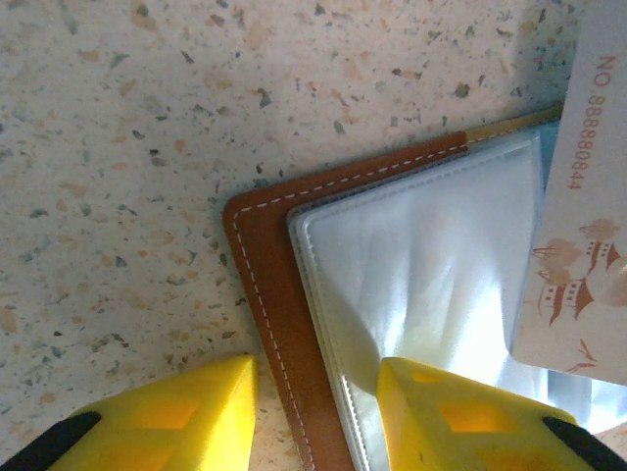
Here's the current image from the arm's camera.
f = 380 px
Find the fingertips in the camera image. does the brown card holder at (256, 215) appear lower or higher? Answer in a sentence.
The brown card holder at (256, 215) is higher in the camera image.
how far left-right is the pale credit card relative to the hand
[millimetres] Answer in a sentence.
In the left-right direction, the pale credit card is displaced from the claw by 64 millimetres to the right.
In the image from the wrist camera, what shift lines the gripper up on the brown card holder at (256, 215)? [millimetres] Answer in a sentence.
The planar move that aligns the end effector with the brown card holder is 13 millimetres to the left and 40 millimetres up.
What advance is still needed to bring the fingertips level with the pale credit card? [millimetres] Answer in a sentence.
Along the tool axis, the pale credit card sits beyond the tool tip by 7 millimetres.
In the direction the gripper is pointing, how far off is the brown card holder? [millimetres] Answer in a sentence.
The forward offset of the brown card holder from the gripper's fingertips along the gripper's pointing direction is 5 millimetres.
